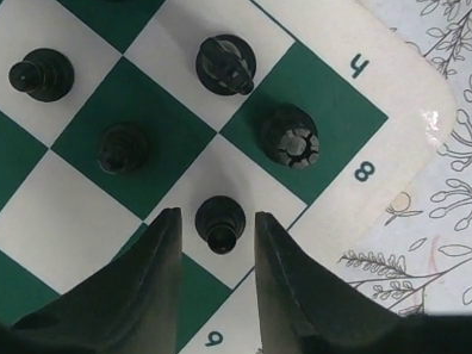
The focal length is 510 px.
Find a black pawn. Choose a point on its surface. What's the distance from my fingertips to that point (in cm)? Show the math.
Where the fingertips would meet: pixel (220, 222), depth ~ 14.9 cm
Black pawn: pixel (219, 221), depth ~ 15.8 cm
Ahead = object depth - fingertip depth = 15.8 - 14.9 = 0.9 cm
Right of the fingertips ~ 0.0 cm
Down from the fingertips ~ 0.1 cm
Distance = sqrt(ahead**2 + right**2 + down**2) = sqrt(0.9**2 + 0.0**2 + 0.1**2) = 0.9 cm
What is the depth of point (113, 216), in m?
0.163
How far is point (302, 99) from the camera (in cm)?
15.8
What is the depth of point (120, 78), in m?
0.155
